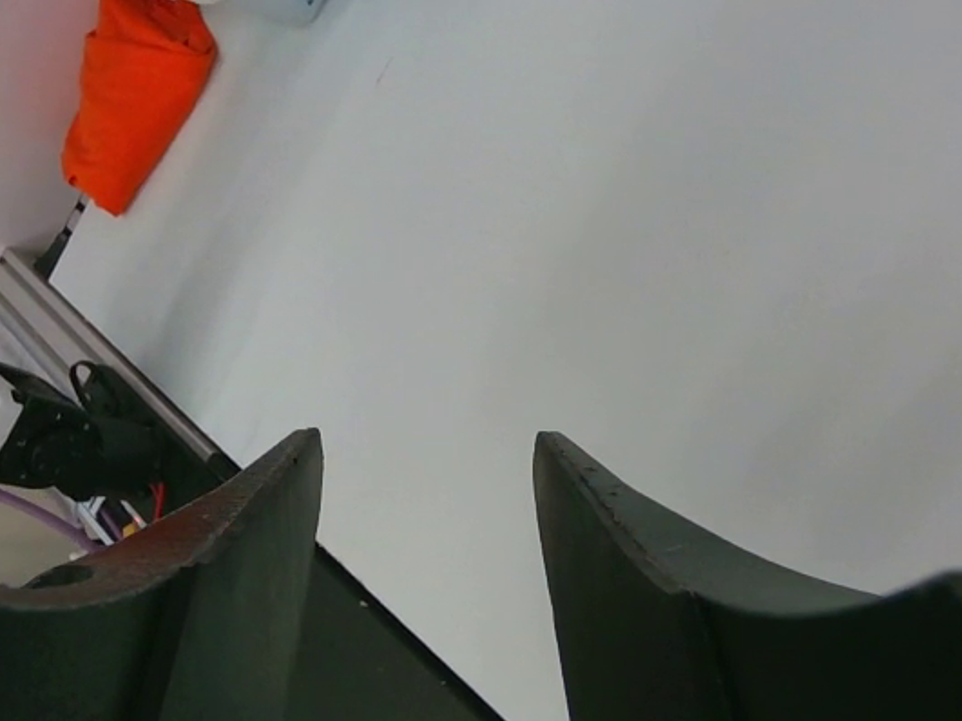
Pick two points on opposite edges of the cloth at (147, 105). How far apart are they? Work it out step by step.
True size ≈ 9.7 cm
Endpoints: (80, 85), (186, 118)
Size in pixels = √((186 − 80)² + (118 − 85)²) = 111 px
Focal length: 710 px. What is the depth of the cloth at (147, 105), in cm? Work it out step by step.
Distance = focal length × true size / size in pixels = 710 × 9.7 / 111 = 62.0 cm
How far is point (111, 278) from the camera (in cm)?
65.7
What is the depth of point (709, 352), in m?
0.403
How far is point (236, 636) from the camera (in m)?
0.085
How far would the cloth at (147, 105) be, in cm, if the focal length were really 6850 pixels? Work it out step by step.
Distance = focal length × true size / size in pixels = 6850 × 9.7 / 111 = 598.6 cm
